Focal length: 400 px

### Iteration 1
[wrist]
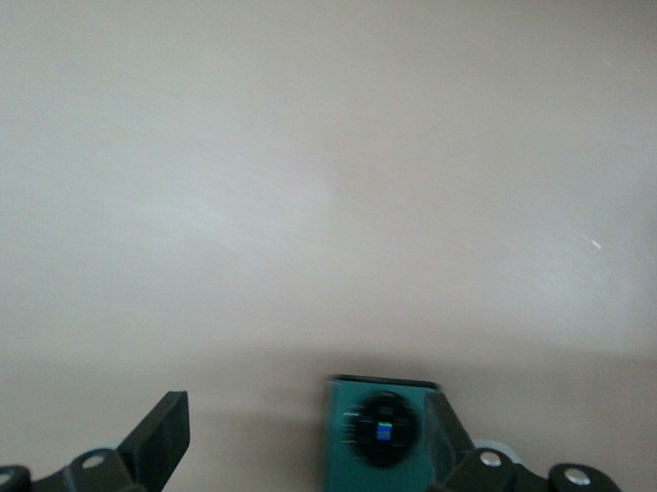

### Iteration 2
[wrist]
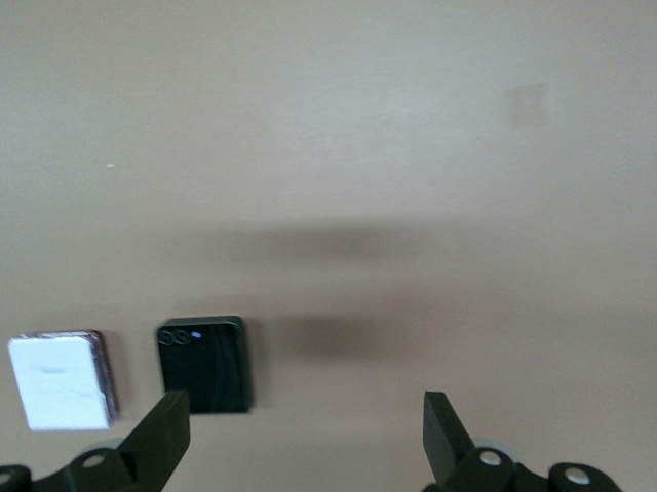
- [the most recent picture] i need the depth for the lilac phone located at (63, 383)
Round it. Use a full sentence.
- Looking through the camera, the lilac phone located at (63, 383) is about 13 inches away.
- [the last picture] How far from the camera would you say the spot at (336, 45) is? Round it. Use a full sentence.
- The z-distance from the camera to the spot at (336, 45) is 11 inches.
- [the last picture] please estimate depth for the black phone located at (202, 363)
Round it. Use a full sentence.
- Relative to the camera, the black phone located at (202, 363) sits at a depth of 13 inches.
